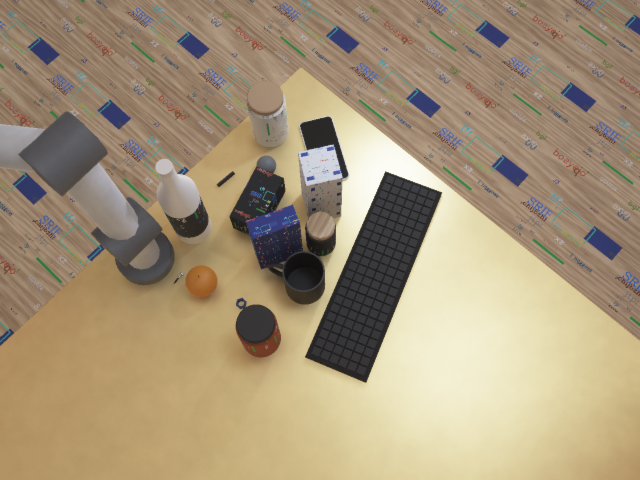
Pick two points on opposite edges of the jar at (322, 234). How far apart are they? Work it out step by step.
Actual size ≈ 5.6 cm
Endpoints: (306, 234), (335, 234)
Size in pixels = 335 − 306 = 29 px
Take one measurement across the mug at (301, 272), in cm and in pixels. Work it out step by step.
Actual size ≈ 10.1 cm
Endpoints: (289, 256), (319, 297)
Size in pixels = √((319 − 289)² + (297 − 256)²) = 51 px
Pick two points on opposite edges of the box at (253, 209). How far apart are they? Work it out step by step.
Actual size ≈ 13.6 cm
Endpoints: (242, 231), (273, 173)
Size in pixels = √((273 − 242)² + (231 − 173)²) = 66 px
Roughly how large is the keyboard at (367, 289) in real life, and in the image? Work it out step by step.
Actual size ≈ 43.0 cm
Endpoints: (335, 369), (411, 181)
Size in pixels = √((411 − 335)² + (369 − 181)²) = 203 px
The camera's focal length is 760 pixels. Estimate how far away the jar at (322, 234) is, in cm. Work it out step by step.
Distance = focal length × actual size / size in pixels = 760 × 5.6 / 29 = 146.8 cm
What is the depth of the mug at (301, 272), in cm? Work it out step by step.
Distance = focal length × actual size / size in pixels = 760 × 10.1 / 51 = 150.5 cm
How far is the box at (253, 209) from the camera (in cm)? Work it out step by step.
Distance = focal length × actual size / size in pixels = 760 × 13.6 / 66 = 156.6 cm
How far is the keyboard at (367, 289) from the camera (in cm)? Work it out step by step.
Distance = focal length × actual size / size in pixels = 760 × 43.0 / 203 = 161.0 cm
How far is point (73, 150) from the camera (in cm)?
113.7
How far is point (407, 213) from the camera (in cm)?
159.1
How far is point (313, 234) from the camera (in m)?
1.480
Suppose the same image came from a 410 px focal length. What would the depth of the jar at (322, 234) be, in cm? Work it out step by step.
Distance = focal length × actual size / size in pixels = 410 × 5.6 / 29 = 79.2 cm
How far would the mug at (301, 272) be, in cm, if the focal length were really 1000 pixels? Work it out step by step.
Distance = focal length × actual size / size in pixels = 1000 × 10.1 / 51 = 198.0 cm
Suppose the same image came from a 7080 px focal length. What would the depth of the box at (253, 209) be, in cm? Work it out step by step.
Distance = focal length × actual size / size in pixels = 7080 × 13.6 / 66 = 1458.9 cm
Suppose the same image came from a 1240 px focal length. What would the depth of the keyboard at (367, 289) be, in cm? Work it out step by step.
Distance = focal length × actual size / size in pixels = 1240 × 43.0 / 203 = 262.7 cm
